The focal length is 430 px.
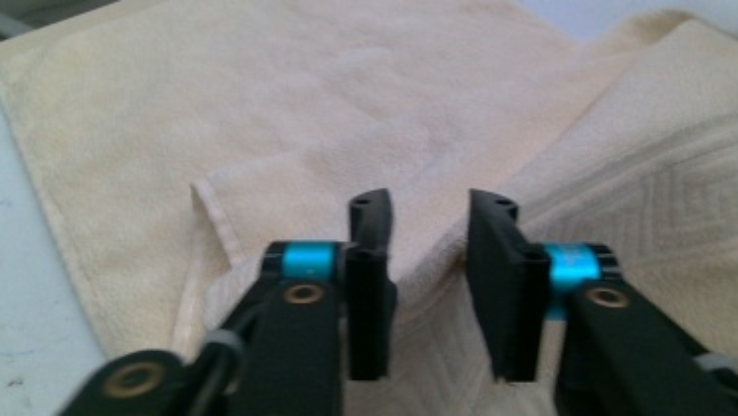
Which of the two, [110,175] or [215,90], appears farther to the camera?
[215,90]

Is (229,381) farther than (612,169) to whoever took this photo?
No

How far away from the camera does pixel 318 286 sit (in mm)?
72

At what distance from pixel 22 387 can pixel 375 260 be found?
6.72 inches

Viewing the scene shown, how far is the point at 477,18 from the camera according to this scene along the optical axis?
0.338m

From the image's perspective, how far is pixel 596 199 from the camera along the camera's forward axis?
0.147m

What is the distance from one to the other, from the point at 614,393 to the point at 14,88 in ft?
1.162

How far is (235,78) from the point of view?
287mm

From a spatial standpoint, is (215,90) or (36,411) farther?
(215,90)

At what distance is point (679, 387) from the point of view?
5.0cm

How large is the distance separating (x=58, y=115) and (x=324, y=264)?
0.858ft

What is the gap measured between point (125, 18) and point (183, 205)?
20.3 centimetres

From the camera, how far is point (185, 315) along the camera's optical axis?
0.606 ft

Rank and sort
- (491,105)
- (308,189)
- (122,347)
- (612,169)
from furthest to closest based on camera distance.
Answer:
(491,105)
(308,189)
(122,347)
(612,169)

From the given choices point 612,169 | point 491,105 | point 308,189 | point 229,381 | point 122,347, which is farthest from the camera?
point 491,105

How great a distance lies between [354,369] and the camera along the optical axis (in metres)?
0.083

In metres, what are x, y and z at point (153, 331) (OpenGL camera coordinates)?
(-0.089, -0.051, -0.181)

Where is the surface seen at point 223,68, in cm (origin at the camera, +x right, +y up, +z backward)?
(-9.8, 9.4, -29.3)

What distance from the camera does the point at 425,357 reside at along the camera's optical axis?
11.8 centimetres

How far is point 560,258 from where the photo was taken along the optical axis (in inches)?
3.10

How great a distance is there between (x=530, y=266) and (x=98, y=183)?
0.232 m

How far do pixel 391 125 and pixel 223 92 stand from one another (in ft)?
0.366

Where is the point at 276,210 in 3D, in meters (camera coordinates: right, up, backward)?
(-0.045, -0.001, -0.213)
